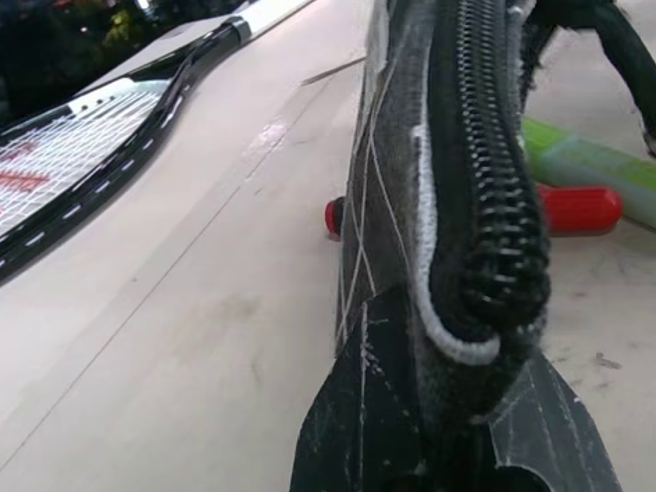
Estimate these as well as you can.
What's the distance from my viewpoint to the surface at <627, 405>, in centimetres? Close to 14.3 cm.
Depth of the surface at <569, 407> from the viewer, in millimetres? Close to 64 mm.
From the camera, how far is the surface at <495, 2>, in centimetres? It's roughly 9.0 cm from the lens.
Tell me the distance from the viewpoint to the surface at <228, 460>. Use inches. About 7.0 in.
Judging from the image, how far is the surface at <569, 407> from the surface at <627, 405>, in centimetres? I get 9.9 cm.
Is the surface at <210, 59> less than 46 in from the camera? yes
